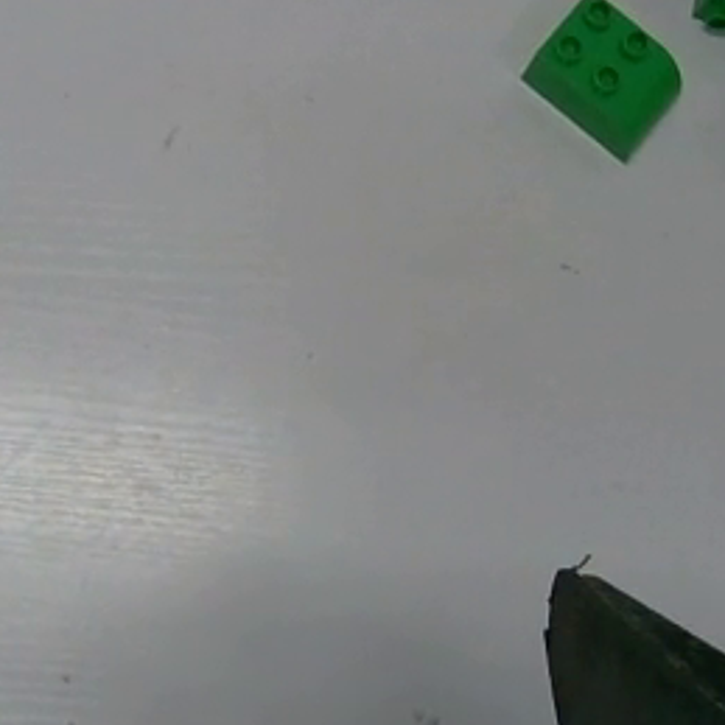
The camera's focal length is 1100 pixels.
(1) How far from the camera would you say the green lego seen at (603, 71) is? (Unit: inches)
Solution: 14.3 in
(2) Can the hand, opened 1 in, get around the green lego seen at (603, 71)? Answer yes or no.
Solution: no
